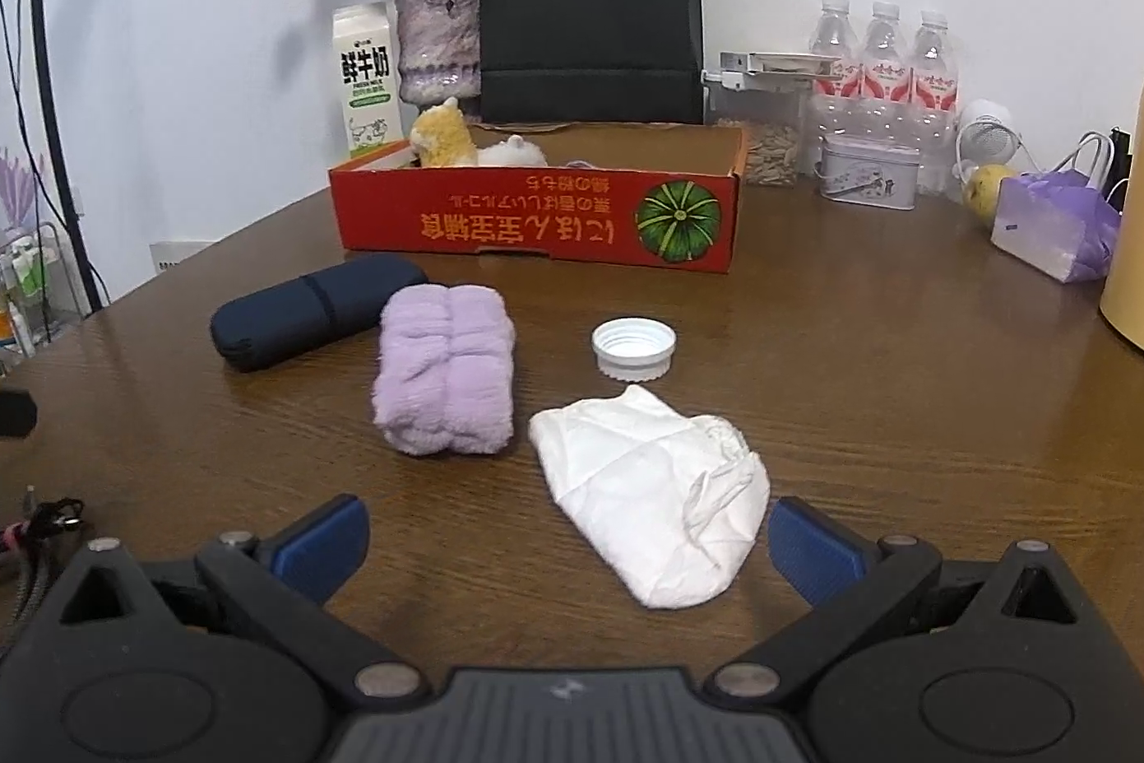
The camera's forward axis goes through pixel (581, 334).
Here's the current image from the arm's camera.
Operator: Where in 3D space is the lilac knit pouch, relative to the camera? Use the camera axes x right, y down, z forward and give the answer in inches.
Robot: -2.0, 0.6, 9.4
